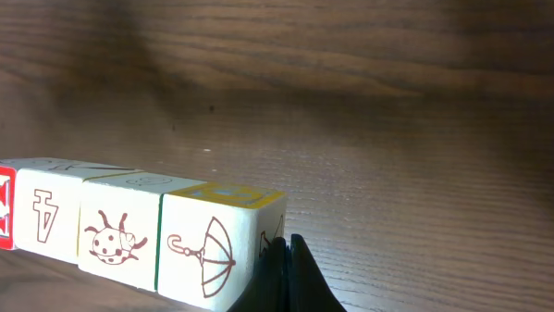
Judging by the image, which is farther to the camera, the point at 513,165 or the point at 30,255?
the point at 30,255

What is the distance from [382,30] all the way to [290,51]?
7.0 cm

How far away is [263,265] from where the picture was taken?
0.247 ft

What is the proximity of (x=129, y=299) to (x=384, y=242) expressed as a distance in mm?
211

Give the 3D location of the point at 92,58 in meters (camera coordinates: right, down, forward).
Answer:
(-0.176, -0.093, 0.285)

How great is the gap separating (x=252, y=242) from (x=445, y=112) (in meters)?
0.181

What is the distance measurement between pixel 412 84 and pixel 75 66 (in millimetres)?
305

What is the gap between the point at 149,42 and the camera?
270 millimetres

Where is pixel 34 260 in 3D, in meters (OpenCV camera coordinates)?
(-0.227, 0.098, 0.280)

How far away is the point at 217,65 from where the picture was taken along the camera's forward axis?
0.250 m

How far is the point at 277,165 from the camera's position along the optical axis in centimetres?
23.0

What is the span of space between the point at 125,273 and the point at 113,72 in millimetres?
245

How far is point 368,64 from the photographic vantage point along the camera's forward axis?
0.719 feet

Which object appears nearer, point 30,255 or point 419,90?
point 419,90

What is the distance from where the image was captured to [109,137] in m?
0.271

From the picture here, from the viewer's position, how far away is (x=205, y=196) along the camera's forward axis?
0.089 m

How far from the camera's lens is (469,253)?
19.3 centimetres

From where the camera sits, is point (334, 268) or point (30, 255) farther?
point (30, 255)

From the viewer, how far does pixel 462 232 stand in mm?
195

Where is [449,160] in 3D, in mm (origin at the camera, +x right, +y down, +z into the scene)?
(116, 3, 201)

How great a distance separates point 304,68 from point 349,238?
0.429ft
